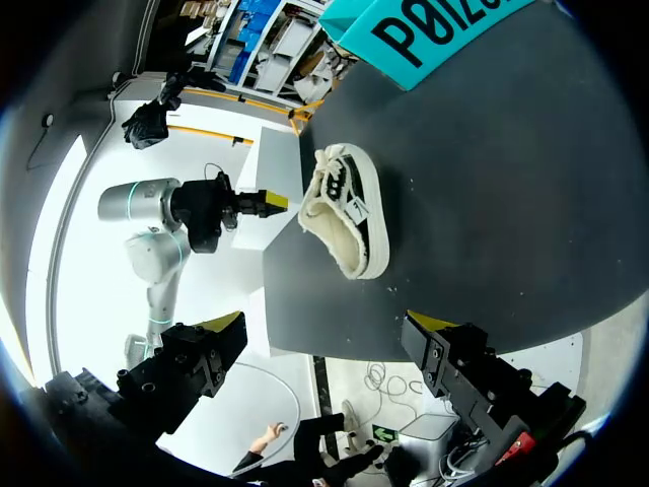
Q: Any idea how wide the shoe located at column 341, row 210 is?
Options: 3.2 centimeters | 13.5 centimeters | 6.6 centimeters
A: 13.5 centimeters
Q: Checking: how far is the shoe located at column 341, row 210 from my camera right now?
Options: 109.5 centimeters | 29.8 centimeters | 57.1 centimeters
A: 29.8 centimeters
